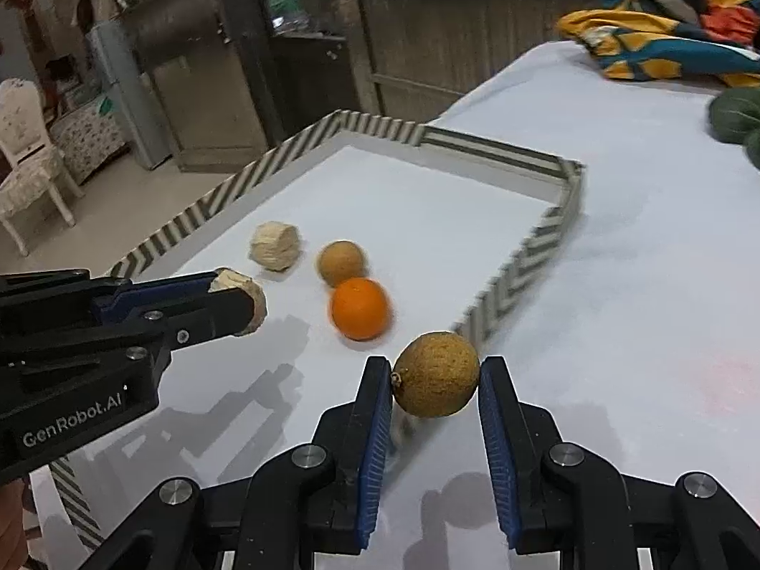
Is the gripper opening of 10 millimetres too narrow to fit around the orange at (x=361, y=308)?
yes

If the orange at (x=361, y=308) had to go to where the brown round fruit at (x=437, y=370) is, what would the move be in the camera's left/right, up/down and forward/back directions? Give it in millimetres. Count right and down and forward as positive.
(+35, +5, -102)

